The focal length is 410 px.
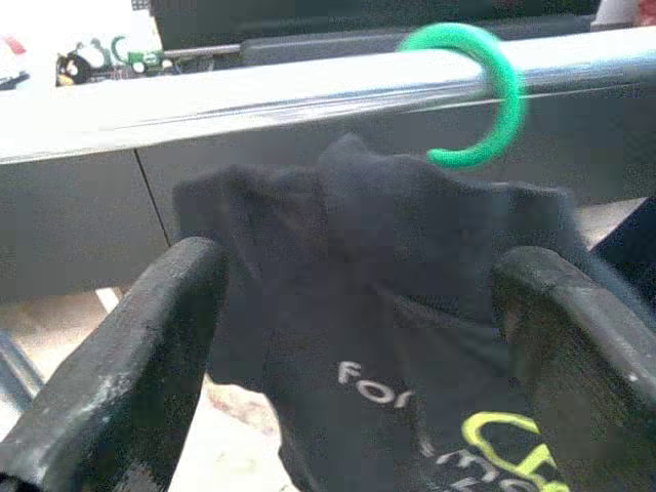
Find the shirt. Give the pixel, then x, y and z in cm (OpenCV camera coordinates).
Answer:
(411, 308), at (2.8, 2.0, 14.2)

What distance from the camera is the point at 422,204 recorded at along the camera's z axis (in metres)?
0.123

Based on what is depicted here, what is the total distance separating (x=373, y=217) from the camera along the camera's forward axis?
13.0 cm

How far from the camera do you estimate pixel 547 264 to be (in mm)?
84

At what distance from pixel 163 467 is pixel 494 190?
103 millimetres

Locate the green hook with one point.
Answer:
[509,93]

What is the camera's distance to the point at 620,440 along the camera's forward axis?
0.201 feet

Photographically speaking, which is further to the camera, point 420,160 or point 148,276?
point 420,160

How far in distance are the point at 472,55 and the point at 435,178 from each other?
47 millimetres

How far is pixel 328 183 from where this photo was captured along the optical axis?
5.38 inches

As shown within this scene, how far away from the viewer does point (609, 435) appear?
0.207 feet

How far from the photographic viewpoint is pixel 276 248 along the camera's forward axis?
0.164 metres

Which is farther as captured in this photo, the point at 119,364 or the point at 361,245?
the point at 361,245

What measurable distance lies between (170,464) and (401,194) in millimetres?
90

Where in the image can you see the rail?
(255,97)

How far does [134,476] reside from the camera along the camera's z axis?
6.1 cm

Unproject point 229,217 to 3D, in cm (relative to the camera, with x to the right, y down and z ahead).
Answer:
(-3.9, -1.2, 16.3)

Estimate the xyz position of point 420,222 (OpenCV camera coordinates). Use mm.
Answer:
(28, -8, 124)

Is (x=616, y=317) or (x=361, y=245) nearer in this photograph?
(x=616, y=317)

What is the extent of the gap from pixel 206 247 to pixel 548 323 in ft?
0.232
